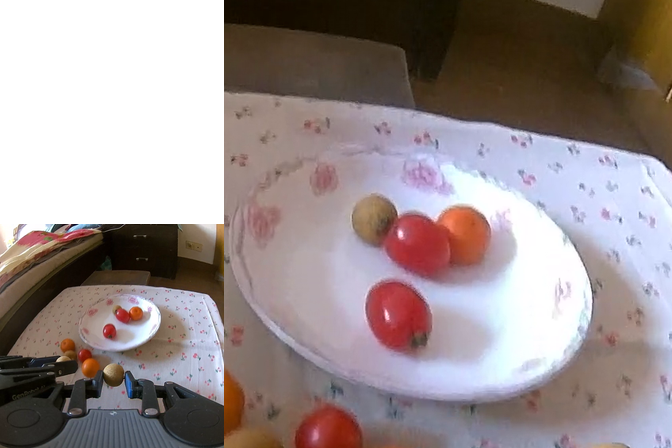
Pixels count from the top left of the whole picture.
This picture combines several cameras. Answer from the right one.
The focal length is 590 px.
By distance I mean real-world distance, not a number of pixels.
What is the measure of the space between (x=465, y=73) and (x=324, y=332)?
3.378 feet

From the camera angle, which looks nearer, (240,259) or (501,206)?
(240,259)

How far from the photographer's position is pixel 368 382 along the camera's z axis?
8.67 inches

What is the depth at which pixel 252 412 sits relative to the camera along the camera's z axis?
23.0cm

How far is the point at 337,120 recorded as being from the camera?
1.403ft

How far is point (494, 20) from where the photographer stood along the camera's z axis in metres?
1.443

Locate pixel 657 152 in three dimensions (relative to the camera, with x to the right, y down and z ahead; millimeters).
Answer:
(441, -164, 1205)

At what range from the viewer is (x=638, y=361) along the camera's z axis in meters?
0.324

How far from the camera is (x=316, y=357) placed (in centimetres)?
22.2

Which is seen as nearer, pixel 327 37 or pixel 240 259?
pixel 240 259

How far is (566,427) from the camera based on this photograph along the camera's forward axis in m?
0.272

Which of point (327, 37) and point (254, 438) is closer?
point (254, 438)

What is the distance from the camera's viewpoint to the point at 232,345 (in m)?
0.254

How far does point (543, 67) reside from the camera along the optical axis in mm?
1391

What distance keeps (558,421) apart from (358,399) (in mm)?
98

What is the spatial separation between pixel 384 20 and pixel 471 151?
0.691m

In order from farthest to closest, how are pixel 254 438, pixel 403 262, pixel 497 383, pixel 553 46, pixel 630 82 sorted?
pixel 553 46
pixel 630 82
pixel 403 262
pixel 497 383
pixel 254 438

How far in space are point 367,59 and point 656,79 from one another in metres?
0.872

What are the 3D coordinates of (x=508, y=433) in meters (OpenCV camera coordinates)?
(0.029, 0.095, 0.260)

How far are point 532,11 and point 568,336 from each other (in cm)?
132.7

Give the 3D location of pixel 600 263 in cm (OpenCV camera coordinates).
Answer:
(10.2, 2.4, 38.6)

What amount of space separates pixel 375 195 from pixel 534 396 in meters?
0.137

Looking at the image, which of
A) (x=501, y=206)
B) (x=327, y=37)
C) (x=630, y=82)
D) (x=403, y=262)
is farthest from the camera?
(x=630, y=82)
